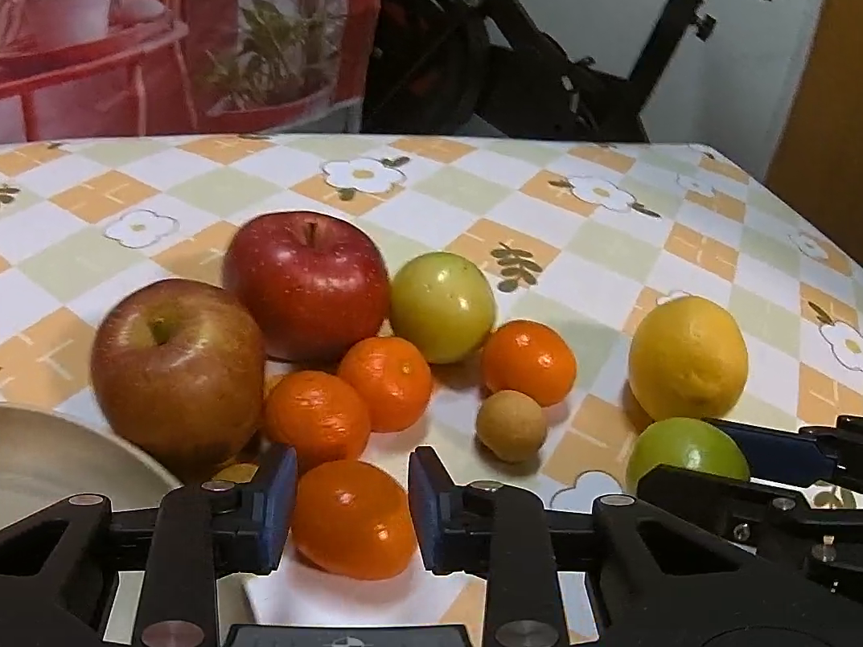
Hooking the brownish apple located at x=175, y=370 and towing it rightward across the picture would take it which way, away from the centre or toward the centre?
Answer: toward the centre
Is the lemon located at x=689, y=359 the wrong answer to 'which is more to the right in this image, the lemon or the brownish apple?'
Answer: no
